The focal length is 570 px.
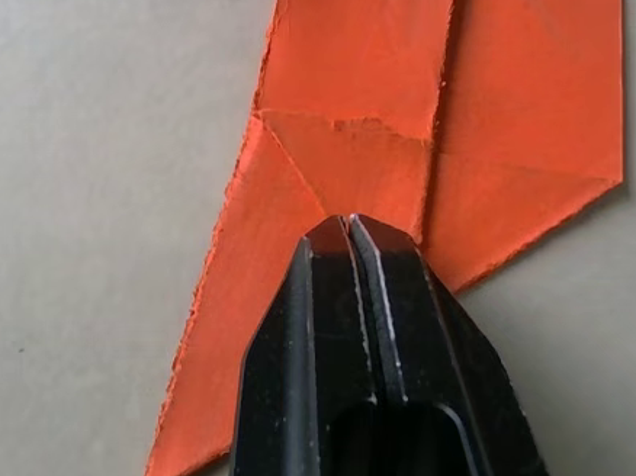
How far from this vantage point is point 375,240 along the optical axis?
86mm

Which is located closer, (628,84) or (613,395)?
(613,395)

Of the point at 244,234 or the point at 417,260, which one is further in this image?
the point at 244,234

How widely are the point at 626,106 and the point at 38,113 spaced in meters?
0.122

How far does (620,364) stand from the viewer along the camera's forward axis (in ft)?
0.313

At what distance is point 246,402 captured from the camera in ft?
0.206

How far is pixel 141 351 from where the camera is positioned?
0.101 metres

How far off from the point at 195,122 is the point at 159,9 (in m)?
0.033

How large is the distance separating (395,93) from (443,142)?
0.014m

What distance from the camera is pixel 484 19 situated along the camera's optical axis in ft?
0.396

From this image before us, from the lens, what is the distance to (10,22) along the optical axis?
0.423 feet

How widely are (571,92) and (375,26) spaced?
0.043 meters

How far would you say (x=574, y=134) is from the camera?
0.362 ft

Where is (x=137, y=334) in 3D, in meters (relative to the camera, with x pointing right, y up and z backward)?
(-0.032, -0.017, -0.103)

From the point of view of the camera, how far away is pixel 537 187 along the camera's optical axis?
0.107 metres

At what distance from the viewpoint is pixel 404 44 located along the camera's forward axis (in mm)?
119

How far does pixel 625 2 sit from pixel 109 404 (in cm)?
13.1

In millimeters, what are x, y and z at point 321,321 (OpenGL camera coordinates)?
(0, -10, -67)

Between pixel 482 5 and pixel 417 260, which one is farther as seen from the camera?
pixel 482 5

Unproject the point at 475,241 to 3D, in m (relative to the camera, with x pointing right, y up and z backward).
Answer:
(0.028, -0.001, -0.104)
